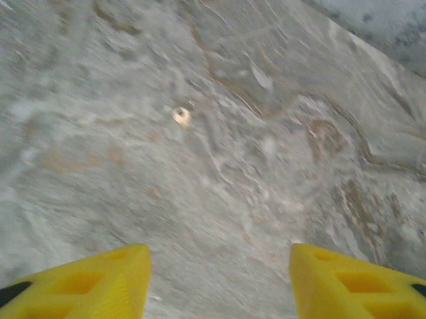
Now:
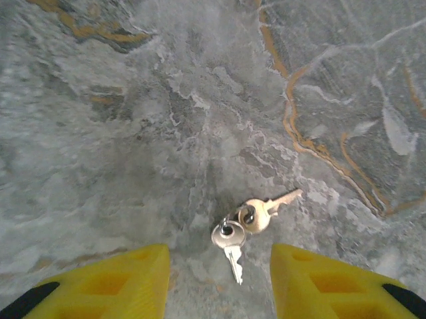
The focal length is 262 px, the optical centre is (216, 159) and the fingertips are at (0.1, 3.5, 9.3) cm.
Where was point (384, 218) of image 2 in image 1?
[261, 118]
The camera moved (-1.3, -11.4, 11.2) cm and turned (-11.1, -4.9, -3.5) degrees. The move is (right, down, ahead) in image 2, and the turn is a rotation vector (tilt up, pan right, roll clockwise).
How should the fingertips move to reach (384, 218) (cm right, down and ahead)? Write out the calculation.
Match in image 1: (261, 118)
Lens distortion: small
With the camera's turn undone = (261, 118) rotated by (11.1, 4.9, 3.5) degrees = (292, 66)
Disparity in y = 66 - 218 = -152 px
Pixels from centre = 66 - 159 = -93 px
Depth = (focal length · move down - pixels from centre · move ahead) / disparity = (262 · (-11.4) - (-93) · 11.2) / (-152) = (-2986.8 - (-1041.6)) / (-152) = -1945.2 / (-152) = 12.8 cm
Right of the camera = (x - centre x) · depth / focal length = (384 - 216) · 12.8 / 262 = 8.2 cm
Down from the camera = (y - centre y) · depth / focal length = (218 - 159) · 12.8 / 262 = 2.9 cm
Offset = (right, down, depth) - fingertips = (8.2, 2.9, 12.8) - (0.1, 3.5, 9.3) = (8.1, -0.6, 3.5) cm
Between the fingers? no
